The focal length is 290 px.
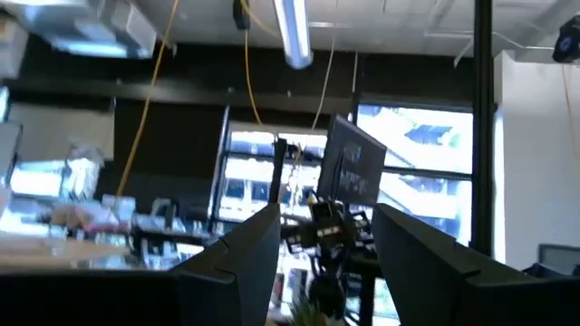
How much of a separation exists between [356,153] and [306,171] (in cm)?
184.3

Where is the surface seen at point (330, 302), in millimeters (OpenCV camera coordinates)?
(89, 323, 692)

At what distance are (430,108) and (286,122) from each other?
5.669ft

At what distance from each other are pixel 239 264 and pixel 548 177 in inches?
156.18

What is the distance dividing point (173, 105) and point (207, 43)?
0.92m

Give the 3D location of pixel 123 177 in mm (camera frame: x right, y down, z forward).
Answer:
(-1967, 140, 3389)

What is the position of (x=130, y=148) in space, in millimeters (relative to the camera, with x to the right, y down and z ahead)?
(-1923, -213, 3463)

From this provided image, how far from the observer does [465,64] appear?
3512mm

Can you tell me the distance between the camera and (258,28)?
338.5cm

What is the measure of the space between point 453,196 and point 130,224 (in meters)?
3.43

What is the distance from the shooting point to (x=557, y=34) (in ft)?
9.20

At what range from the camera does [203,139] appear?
349.5cm

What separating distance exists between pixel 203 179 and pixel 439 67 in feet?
10.28

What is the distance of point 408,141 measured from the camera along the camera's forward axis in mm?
3531

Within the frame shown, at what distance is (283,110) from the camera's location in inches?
140.29

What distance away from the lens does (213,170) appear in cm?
344.2

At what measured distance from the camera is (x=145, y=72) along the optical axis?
362.1cm

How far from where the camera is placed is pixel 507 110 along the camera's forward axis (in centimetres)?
314.1
